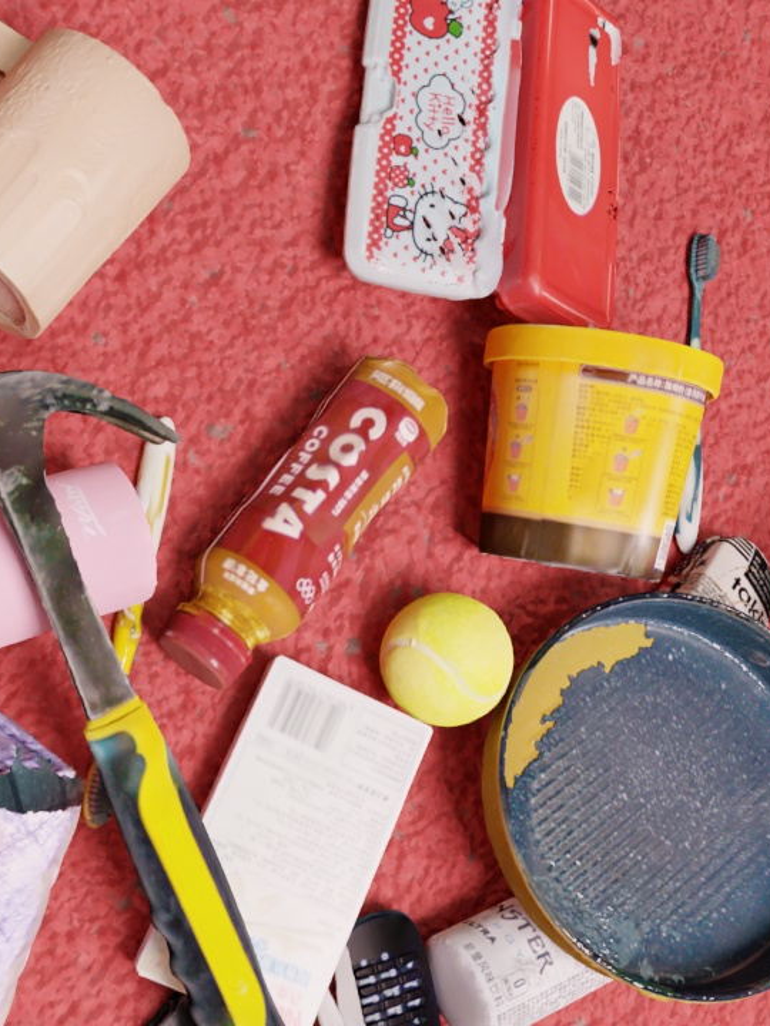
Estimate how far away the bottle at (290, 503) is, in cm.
61.8
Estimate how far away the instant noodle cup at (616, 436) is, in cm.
66.4
